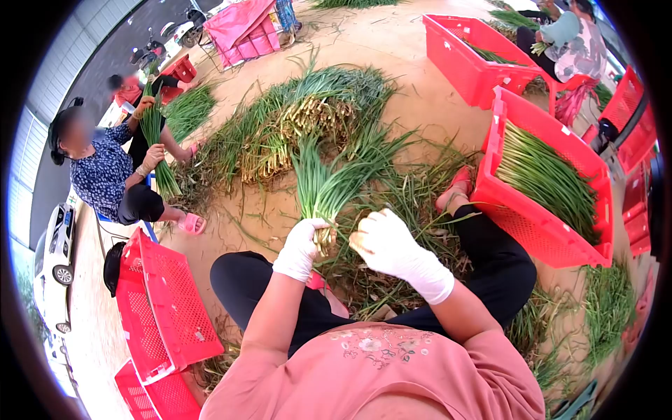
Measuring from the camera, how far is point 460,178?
66.6cm

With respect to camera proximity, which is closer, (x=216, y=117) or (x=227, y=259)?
(x=227, y=259)

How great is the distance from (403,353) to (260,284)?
1.090 ft

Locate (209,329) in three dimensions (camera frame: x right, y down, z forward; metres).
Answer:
(-0.535, 0.510, 0.682)

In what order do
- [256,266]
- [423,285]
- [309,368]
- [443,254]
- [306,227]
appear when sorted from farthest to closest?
[443,254], [256,266], [306,227], [423,285], [309,368]

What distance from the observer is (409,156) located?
2.698 ft

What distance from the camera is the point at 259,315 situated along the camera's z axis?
1.059 feet

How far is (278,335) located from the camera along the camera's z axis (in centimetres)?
31.2

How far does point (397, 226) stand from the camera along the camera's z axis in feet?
1.075

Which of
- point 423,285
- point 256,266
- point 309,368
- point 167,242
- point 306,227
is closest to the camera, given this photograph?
point 309,368

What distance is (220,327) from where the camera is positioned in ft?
2.348

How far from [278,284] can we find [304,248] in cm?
8.0

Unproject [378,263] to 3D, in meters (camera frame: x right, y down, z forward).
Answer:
(0.062, 0.082, 0.312)

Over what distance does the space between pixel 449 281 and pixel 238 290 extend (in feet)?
1.364

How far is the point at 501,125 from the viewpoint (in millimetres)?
462

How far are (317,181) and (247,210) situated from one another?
50.0 centimetres

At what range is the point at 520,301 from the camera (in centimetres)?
31.4

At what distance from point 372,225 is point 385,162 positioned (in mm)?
547

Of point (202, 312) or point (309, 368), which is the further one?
point (202, 312)

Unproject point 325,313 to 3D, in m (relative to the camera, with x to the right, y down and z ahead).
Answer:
(-0.032, 0.288, 0.543)

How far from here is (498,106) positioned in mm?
477

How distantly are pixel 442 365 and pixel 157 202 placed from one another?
1056mm

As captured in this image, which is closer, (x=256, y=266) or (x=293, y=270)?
(x=293, y=270)
